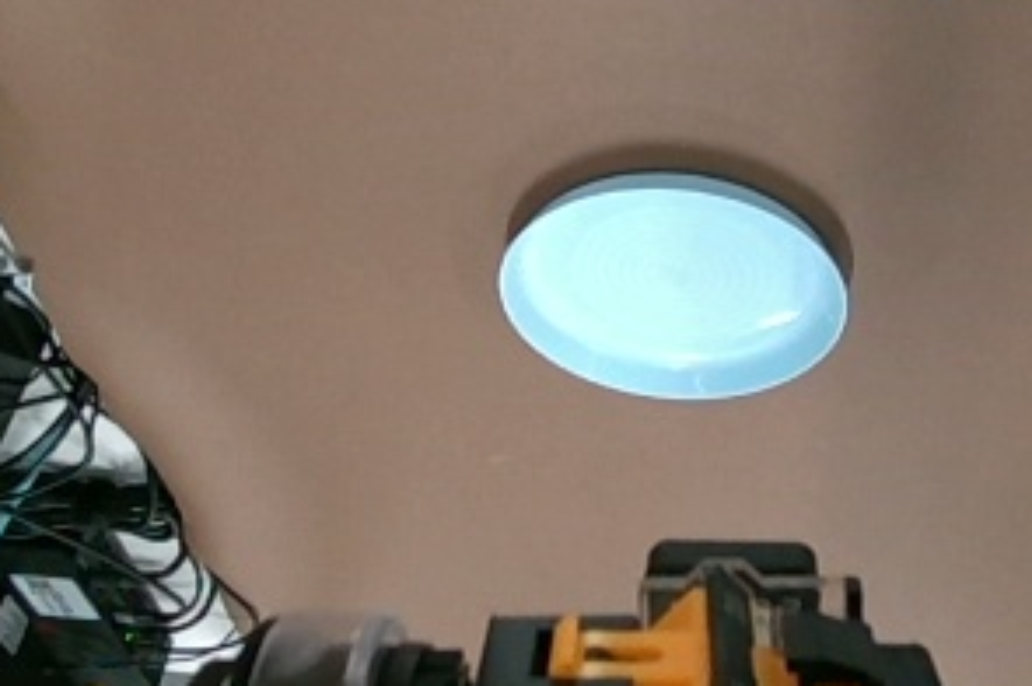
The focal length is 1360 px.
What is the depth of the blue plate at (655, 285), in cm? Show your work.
Physical size ≈ 18.1 cm
Opposite edges: (502, 285), (844, 285)
Size in pixels = 844 − 502 = 342 px
Distance from the camera = focal length × physical size ÷ size in pixels = 1360 × 18.1 ÷ 342 = 72.0 cm
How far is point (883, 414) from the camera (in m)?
0.803
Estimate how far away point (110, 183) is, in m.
0.712
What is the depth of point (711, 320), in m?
0.743
